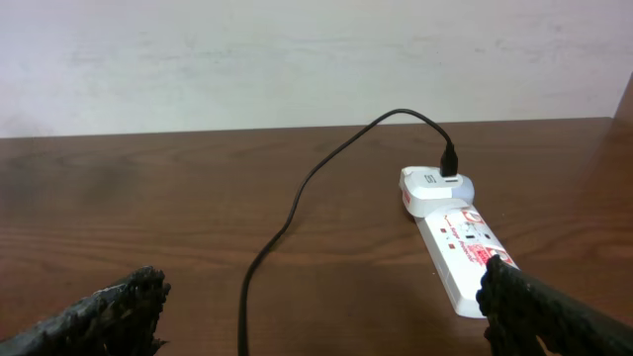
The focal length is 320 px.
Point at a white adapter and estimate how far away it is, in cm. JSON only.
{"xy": [462, 242], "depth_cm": 30.0}
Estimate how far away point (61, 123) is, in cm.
61.1
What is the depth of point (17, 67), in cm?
55.6
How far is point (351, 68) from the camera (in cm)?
56.0
